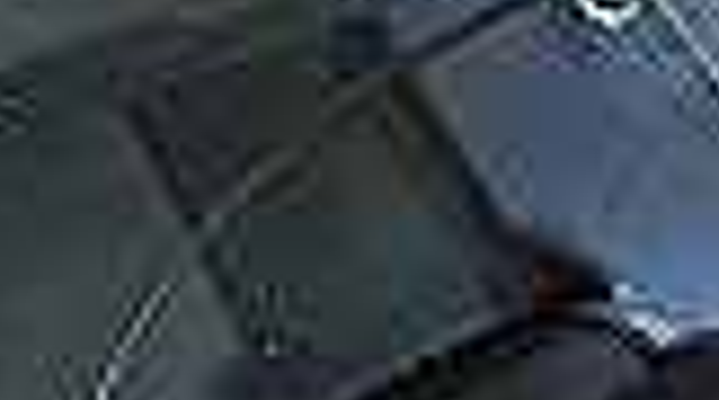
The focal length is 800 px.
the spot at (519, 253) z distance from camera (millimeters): 515
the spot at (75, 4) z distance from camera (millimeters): 742
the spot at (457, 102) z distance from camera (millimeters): 543
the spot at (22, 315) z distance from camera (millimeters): 395
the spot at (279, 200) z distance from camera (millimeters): 508
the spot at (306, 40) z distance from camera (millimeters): 580
